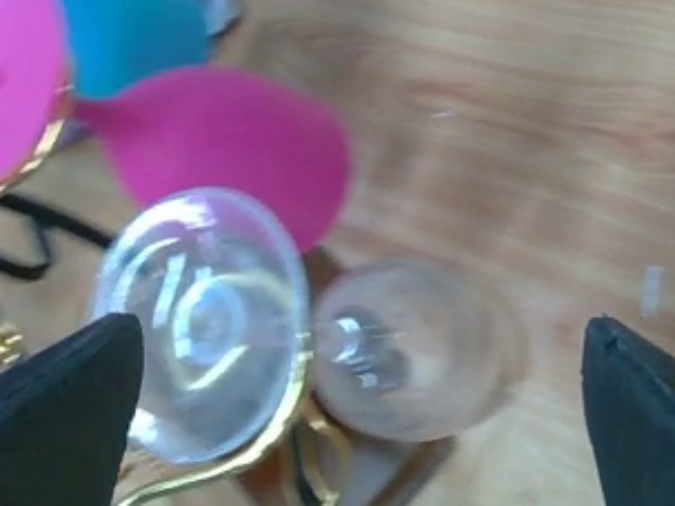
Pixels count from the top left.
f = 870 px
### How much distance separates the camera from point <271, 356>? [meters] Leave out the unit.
0.213

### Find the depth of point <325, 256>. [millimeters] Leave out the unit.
522

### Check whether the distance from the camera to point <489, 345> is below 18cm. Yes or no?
No

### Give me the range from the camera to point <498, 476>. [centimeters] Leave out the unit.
46.2

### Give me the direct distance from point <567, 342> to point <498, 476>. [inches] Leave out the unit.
3.2

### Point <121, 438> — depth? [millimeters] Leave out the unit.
141

